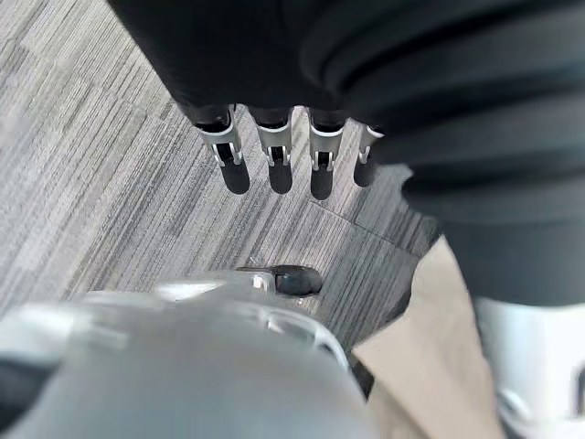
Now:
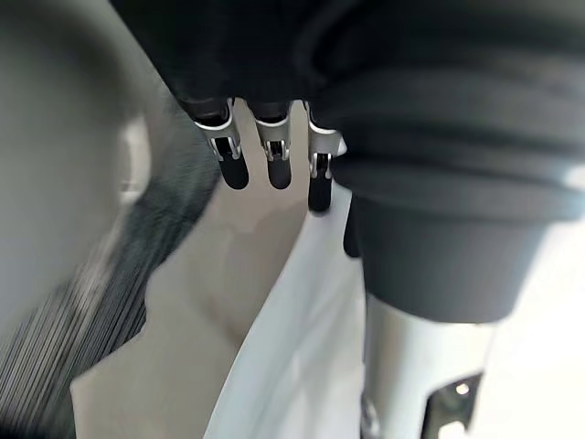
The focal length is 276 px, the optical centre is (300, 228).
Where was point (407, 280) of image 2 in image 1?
on the gripper
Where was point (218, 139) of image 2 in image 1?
on the gripper
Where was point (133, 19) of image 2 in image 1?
on the gripper
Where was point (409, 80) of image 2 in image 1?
on the gripper
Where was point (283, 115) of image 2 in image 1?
on the gripper
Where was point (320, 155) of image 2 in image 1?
on the gripper
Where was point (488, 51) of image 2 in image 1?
on the gripper
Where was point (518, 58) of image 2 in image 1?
on the gripper
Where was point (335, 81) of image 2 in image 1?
on the gripper
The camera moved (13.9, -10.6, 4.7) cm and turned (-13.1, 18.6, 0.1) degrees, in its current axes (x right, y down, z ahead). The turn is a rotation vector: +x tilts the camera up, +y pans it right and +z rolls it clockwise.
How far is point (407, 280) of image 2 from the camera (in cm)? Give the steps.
In image 1: it moves with the camera, so can't triangulate
Estimated depth: about 6.6 cm
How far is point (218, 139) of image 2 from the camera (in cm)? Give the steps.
In image 1: it moves with the camera, so can't triangulate
Estimated depth: about 13.5 cm
